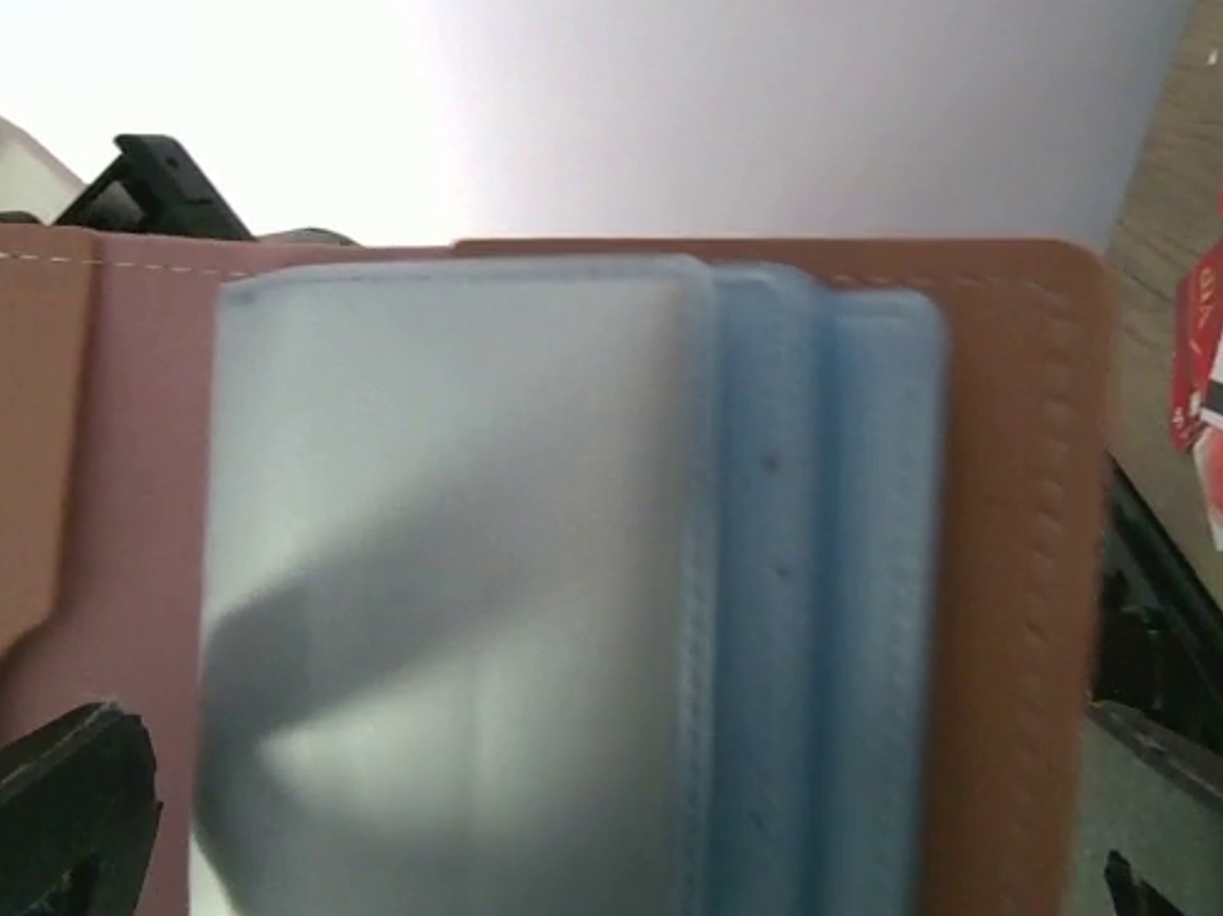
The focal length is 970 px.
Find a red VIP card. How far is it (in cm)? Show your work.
Pixel: (1209, 286)
Opposite edges: (1175, 445), (1211, 249)
Apparent span = sqrt((1211 - 1175)^2 + (445 - 249)^2) = 199 px
Physical span: about 9.4 cm
Distance = focal length * physical span / apparent span = 970 * 9.4 / 199 = 45.8 cm
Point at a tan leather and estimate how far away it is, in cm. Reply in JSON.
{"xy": [993, 624], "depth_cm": 8.9}
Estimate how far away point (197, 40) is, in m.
0.68
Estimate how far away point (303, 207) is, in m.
0.71
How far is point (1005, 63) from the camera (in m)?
0.61
